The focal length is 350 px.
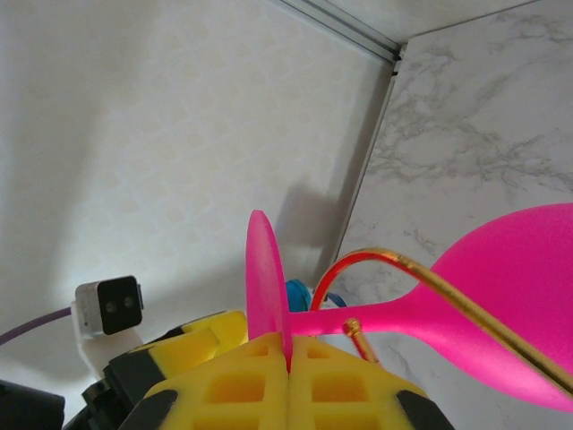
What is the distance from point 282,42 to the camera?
2.035ft

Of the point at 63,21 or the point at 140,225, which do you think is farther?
the point at 140,225

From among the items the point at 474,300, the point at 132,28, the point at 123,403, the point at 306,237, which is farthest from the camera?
the point at 306,237

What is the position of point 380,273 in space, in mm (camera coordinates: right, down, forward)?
(153, 91, 574)

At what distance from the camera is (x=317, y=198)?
0.73 meters

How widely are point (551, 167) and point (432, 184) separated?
15.6 centimetres

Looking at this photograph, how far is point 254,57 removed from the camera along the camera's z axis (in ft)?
1.99

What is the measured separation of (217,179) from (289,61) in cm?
25.0

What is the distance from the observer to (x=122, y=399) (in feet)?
0.75

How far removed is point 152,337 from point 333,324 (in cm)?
61.6

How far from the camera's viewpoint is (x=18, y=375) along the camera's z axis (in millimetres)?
560

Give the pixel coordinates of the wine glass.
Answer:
[505,305]

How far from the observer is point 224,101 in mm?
601

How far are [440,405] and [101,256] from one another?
539 mm

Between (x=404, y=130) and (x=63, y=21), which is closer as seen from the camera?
(x=63, y=21)

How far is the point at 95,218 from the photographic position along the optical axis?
55.4cm

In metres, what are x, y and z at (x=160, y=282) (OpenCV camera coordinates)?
(-0.224, 0.115, 0.626)

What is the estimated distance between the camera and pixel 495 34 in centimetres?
47.7
